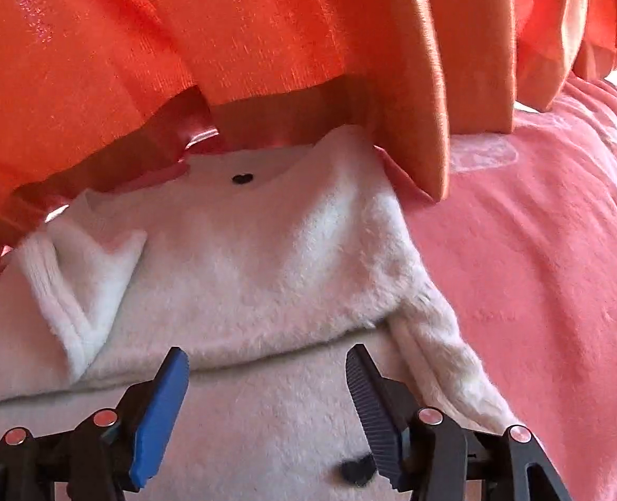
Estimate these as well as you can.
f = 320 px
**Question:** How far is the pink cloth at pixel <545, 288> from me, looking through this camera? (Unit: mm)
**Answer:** 168

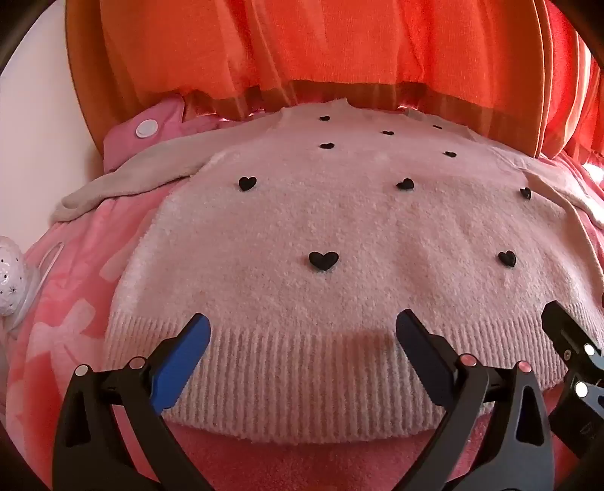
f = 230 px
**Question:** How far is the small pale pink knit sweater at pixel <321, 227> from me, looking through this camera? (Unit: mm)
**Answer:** 186

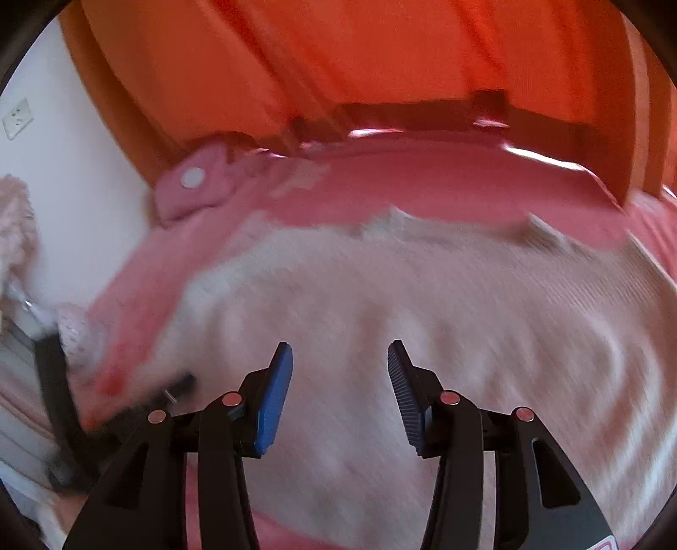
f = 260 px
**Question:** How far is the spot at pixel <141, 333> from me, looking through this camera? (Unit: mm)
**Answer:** 313

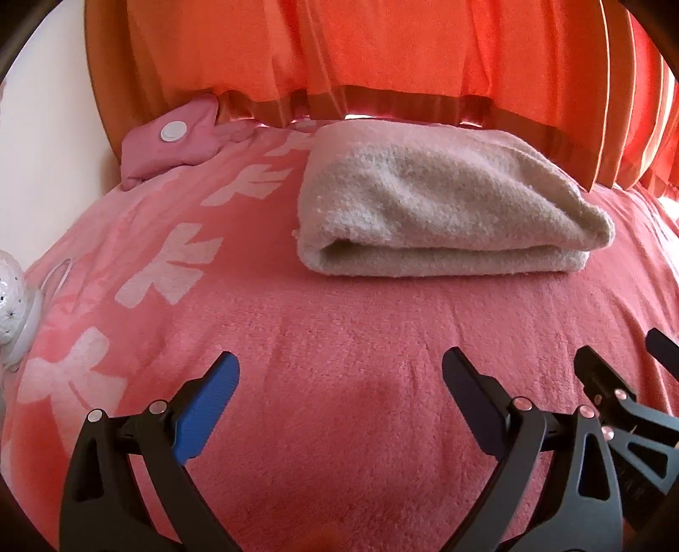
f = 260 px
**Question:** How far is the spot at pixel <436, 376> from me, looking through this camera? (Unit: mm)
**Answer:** 137

